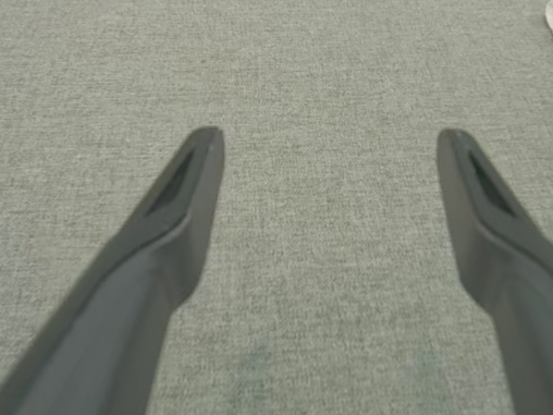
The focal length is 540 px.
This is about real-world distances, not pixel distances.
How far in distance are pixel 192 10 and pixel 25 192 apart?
0.396 ft

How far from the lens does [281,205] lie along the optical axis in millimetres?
187

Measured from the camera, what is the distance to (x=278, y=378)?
157 millimetres

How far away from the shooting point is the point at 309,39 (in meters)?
0.241

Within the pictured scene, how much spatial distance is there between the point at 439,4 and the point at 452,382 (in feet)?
0.624

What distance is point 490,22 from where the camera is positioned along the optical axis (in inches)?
9.97

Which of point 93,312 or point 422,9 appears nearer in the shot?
point 93,312

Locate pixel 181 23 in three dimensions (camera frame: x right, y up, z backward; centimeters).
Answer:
(-4.5, 8.8, -24.8)

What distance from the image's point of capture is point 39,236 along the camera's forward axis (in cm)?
18.0

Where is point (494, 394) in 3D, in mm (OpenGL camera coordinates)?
(61, -52, -155)

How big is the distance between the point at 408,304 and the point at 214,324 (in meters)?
0.059

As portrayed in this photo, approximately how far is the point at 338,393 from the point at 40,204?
114mm

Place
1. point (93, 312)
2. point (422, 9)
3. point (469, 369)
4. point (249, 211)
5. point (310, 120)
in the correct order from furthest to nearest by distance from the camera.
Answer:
point (422, 9) → point (310, 120) → point (249, 211) → point (469, 369) → point (93, 312)

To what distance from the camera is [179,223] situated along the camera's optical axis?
0.082m

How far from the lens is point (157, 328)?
78 mm

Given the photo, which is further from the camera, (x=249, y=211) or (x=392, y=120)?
(x=392, y=120)

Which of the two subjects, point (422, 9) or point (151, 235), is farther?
point (422, 9)

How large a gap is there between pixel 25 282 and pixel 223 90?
100 mm

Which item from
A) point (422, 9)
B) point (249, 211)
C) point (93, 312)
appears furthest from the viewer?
point (422, 9)

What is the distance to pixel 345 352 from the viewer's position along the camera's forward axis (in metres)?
0.161

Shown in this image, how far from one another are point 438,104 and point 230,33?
0.333ft

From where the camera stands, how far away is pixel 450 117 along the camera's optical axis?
8.33 inches

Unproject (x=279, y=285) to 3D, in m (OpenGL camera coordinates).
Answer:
(0.001, -0.024, -0.171)
